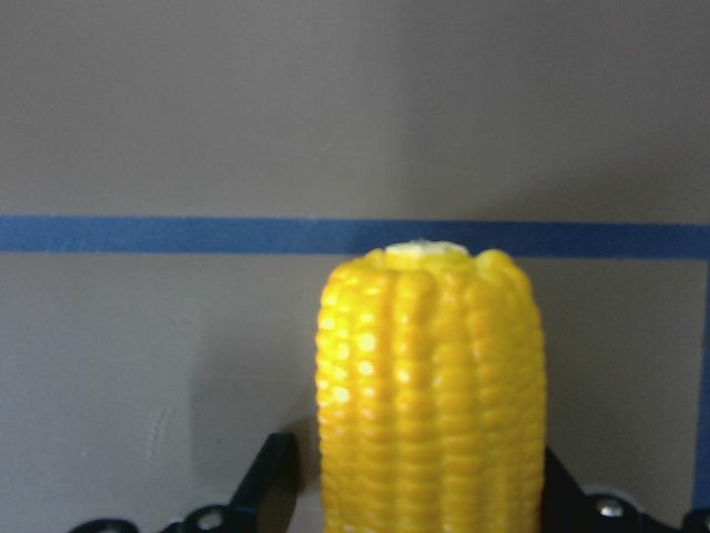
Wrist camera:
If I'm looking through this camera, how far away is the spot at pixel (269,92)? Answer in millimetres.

134 millimetres

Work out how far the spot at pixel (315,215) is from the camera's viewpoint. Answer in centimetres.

13.8 centimetres

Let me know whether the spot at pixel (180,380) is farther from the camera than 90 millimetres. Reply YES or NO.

YES

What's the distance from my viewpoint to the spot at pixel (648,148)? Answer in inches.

5.5 inches

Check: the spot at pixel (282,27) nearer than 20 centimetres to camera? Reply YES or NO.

YES

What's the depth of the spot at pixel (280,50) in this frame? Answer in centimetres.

13.3 centimetres

